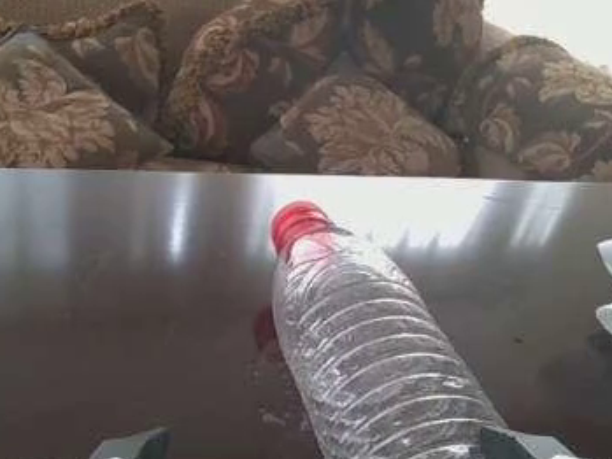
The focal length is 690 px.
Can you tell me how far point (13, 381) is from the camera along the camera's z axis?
0.941 feet

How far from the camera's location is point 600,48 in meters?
2.214

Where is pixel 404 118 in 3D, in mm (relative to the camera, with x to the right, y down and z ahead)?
(203, -229, 1466)

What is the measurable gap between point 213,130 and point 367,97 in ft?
1.072

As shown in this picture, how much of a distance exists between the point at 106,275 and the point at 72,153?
87.4 centimetres

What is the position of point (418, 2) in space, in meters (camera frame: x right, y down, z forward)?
(0.241, -0.489, 1.542)

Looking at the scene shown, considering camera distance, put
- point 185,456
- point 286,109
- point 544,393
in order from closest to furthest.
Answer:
1. point 185,456
2. point 544,393
3. point 286,109

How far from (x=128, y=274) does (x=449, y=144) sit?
3.951 feet

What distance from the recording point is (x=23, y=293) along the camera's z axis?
13.40 inches

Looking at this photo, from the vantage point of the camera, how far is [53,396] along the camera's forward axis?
0.284 m

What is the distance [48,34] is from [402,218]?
110.2 cm

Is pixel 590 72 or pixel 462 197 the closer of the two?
pixel 462 197

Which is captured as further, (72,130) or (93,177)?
(72,130)

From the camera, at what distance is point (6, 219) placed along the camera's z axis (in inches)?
15.47

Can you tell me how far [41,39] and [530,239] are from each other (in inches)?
44.04

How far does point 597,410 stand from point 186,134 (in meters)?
1.200

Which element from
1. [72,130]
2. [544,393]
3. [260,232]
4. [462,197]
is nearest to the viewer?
[544,393]

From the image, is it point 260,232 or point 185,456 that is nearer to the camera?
point 185,456

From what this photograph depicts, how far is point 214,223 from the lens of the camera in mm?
440

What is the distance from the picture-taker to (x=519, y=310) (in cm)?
41.7

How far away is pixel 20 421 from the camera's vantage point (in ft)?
0.880

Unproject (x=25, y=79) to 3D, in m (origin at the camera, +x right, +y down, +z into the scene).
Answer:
(-0.500, -0.266, 1.235)

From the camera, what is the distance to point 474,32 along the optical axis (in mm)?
1616
